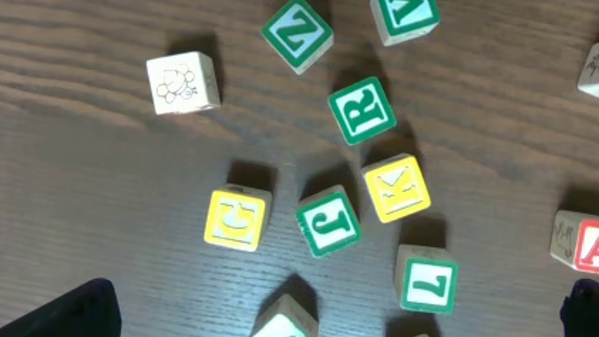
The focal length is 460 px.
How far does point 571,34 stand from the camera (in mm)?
267

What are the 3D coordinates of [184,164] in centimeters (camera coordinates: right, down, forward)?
(-7.0, -0.3, 29.2)

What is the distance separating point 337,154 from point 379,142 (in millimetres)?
26

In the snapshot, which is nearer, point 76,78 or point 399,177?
point 399,177

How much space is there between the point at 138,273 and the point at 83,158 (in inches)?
3.12

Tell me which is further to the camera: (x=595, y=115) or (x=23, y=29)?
(x=23, y=29)

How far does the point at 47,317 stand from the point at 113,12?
24.9 centimetres

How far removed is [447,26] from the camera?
0.893 ft

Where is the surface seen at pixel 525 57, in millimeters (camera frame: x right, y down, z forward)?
(139, -68, 270)

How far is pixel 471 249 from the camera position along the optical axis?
0.28m

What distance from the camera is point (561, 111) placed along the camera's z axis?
27.1cm

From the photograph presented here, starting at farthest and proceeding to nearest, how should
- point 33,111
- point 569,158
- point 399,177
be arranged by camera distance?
point 33,111 > point 569,158 > point 399,177

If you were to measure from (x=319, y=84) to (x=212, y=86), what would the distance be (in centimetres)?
6.3

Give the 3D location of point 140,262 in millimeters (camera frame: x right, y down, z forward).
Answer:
(-98, 58, 300)

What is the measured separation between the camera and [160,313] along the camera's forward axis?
0.30 m

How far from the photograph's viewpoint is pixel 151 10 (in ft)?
0.94

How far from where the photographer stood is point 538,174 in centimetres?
27.6

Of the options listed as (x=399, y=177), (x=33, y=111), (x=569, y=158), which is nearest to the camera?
(x=399, y=177)

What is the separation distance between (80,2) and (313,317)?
24.2 cm

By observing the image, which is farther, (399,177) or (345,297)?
(345,297)

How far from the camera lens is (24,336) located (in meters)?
0.08

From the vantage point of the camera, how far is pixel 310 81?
0.924 ft

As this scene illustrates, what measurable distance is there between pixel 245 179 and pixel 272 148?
26 mm
